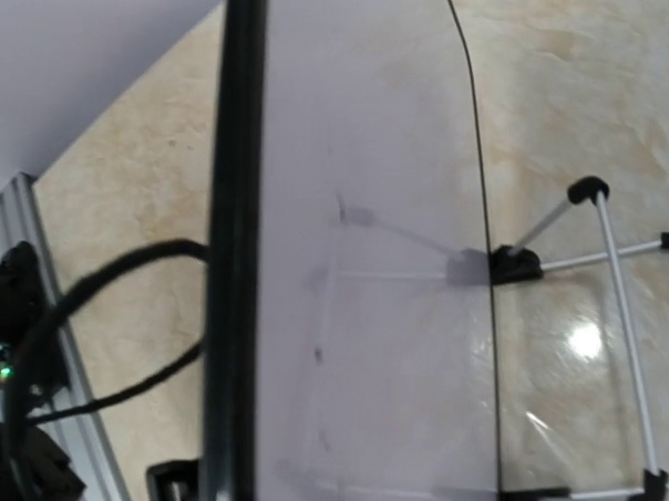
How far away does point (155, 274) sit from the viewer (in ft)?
1.68

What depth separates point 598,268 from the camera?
0.35 meters

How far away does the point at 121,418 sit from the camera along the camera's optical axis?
47.5 cm

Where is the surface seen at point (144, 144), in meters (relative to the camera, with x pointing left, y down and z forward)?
(0.203, -0.114, 0.581)

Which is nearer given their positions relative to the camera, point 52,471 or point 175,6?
point 52,471

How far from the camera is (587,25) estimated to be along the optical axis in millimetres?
412

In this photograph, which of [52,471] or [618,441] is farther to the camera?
[618,441]

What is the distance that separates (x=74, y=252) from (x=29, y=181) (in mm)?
184

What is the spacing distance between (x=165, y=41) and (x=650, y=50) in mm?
540

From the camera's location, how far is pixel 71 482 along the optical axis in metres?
0.27

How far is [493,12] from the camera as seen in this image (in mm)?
452

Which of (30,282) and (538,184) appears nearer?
(538,184)

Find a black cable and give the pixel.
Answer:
[93,280]

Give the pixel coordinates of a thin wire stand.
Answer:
(613, 268)

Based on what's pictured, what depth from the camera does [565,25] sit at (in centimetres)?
42.0

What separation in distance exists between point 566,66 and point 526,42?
0.137 ft

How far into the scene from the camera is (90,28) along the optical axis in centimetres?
59.5

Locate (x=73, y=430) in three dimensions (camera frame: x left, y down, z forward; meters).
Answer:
(0.247, 0.172, 0.493)
